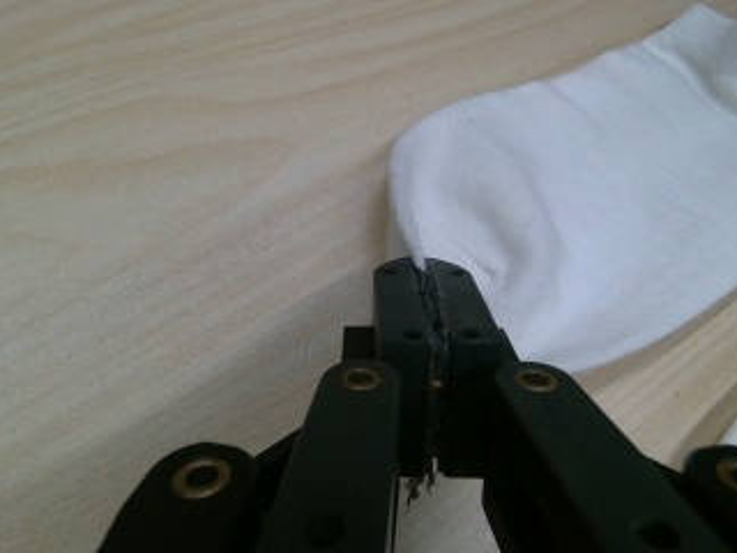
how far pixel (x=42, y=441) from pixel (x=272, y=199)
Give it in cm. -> ~6.9cm
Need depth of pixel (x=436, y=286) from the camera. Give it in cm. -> About 9.0cm from the camera.
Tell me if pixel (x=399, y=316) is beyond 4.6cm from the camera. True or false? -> True.
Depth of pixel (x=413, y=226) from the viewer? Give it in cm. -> The camera is 11.0cm from pixel (x=413, y=226).
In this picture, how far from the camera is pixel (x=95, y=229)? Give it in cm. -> The depth is 11.2cm.
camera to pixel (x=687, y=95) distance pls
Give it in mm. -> Approximately 162mm.
